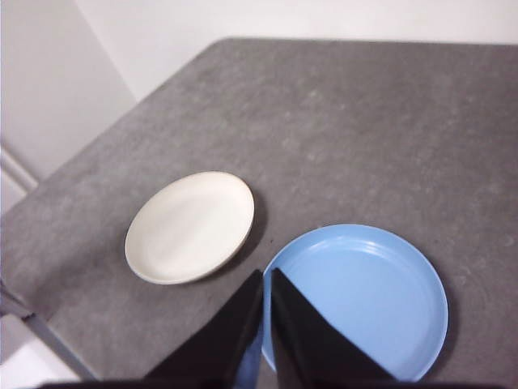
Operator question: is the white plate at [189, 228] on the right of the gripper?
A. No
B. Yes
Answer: A
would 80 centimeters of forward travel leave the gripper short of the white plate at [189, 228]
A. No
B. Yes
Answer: A
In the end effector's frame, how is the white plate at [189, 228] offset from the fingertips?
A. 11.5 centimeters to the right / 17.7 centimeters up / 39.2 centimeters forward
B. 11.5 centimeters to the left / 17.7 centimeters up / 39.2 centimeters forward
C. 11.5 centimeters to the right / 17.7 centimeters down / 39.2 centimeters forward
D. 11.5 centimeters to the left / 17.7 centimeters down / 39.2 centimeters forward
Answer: D
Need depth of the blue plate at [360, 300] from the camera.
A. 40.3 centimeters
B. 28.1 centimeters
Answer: A
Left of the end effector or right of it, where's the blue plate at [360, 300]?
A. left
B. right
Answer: B
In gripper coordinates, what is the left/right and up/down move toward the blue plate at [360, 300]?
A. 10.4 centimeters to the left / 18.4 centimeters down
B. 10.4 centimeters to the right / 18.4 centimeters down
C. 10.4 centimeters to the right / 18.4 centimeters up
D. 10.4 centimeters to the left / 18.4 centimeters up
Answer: B
